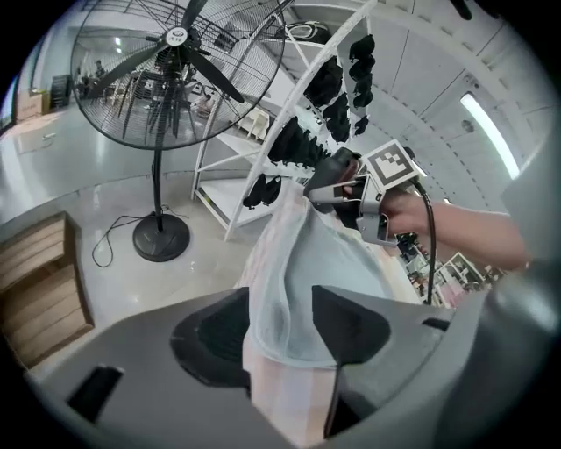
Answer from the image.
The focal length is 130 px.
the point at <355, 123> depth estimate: 62.2 in
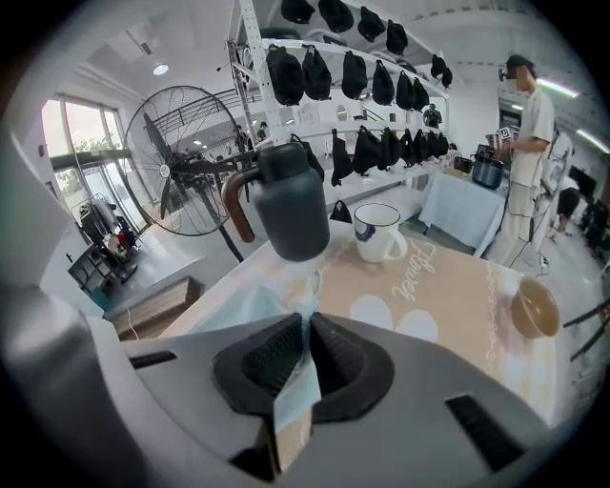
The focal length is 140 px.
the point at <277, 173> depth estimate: 8.2 in
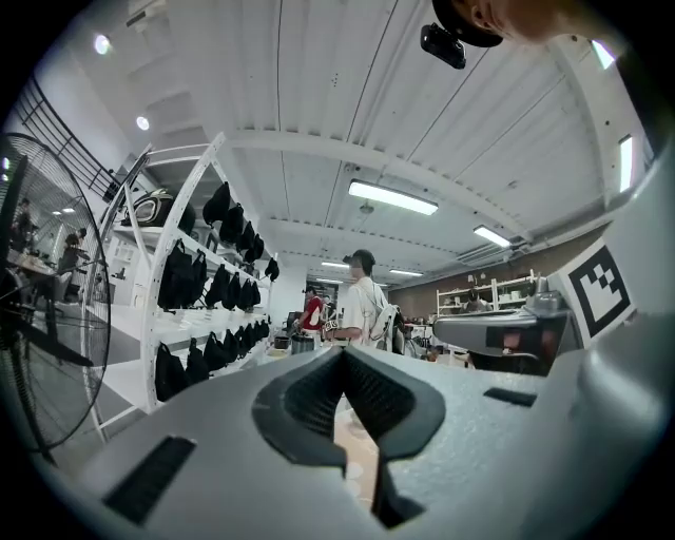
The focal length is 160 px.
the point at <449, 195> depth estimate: 69.3 in
